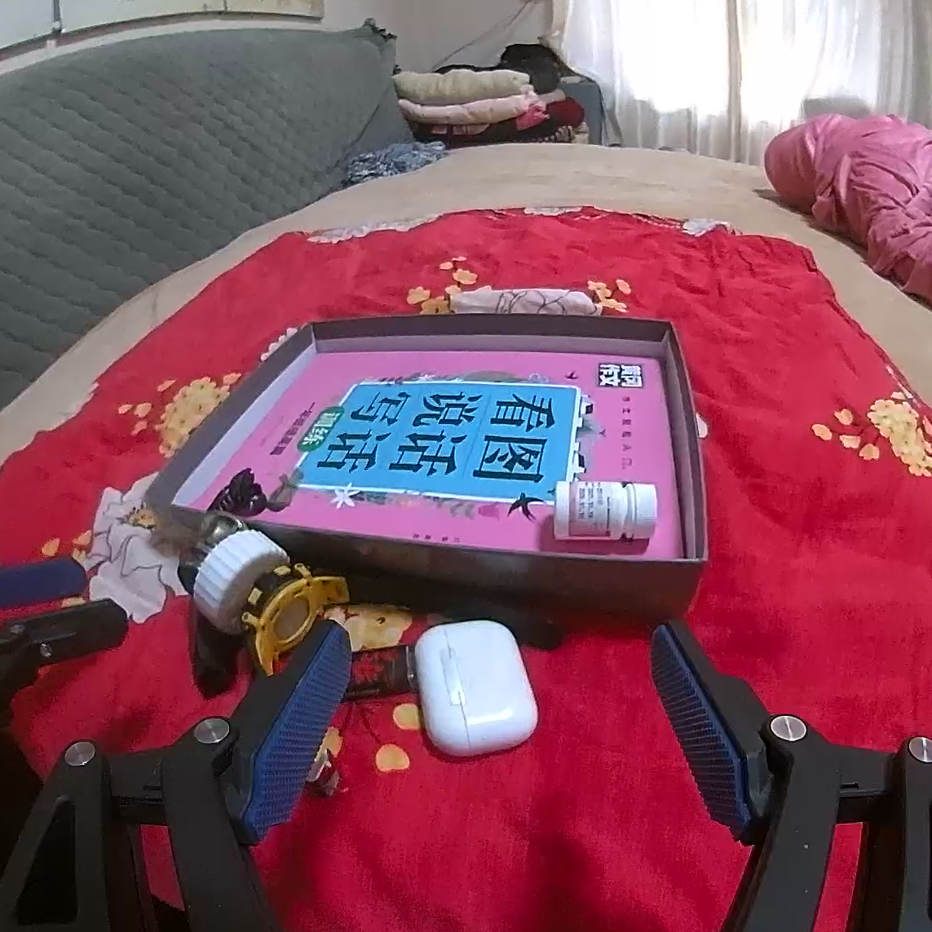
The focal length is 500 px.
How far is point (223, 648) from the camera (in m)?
0.20
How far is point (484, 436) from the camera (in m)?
0.30
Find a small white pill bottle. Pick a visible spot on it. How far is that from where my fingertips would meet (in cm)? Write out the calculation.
Where the fingertips would meet: at (508, 632), depth: about 12.9 cm
Small white pill bottle: at (588, 510), depth: about 21.9 cm
Forward = object depth - fingertip depth = 21.9 - 12.9 = 9.0 cm
Right of the fingertips: about 3.6 cm
Down from the fingertips: about -2.9 cm
Total distance = sqrt(forward^2 + right^2 + down^2) = sqrt(9.0^2 + 3.6^2 + (-2.9)^2) = 10.1 cm
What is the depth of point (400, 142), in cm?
150.6
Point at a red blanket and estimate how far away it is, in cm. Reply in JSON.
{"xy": [864, 591], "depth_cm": 20.0}
